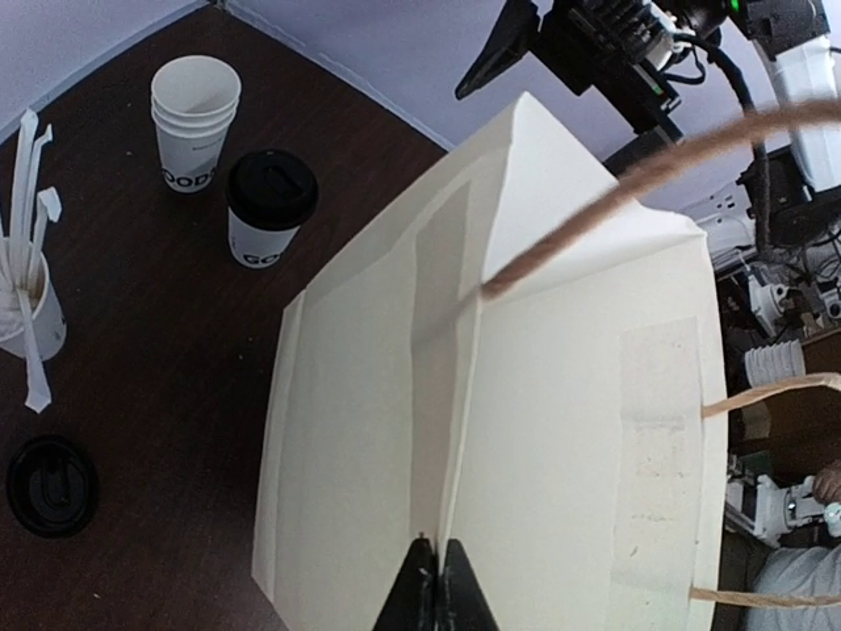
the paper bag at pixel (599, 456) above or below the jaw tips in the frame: above
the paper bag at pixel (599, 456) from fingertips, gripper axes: right by 8.7 cm, then down by 6.5 cm, then forward by 10.8 cm
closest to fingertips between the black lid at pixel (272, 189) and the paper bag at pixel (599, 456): paper bag
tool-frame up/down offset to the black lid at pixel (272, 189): up by 5.0 cm
